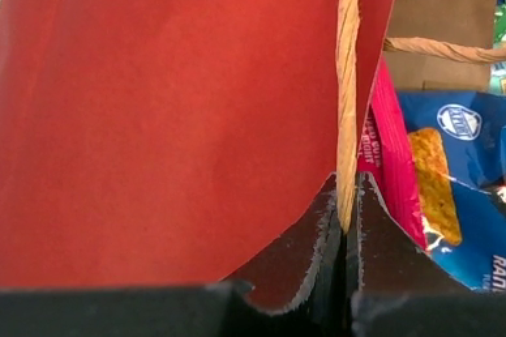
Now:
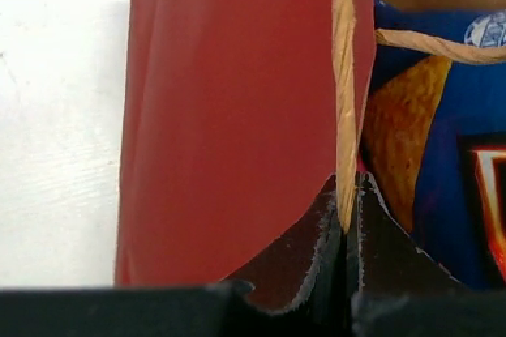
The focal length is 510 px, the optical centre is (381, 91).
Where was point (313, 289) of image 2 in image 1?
on the gripper
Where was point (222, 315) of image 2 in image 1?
on the gripper
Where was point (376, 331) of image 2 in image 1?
on the gripper
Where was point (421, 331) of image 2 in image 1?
on the gripper
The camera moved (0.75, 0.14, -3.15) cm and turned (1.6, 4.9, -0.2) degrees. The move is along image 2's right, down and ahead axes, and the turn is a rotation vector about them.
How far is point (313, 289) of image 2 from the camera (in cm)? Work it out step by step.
Match in image 1: it moves with the camera, so can't triangulate
Depth by eye ~ 7.0 cm
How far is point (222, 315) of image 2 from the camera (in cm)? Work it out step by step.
Match in image 1: it moves with the camera, so can't triangulate
Depth by eye ~ 3.2 cm
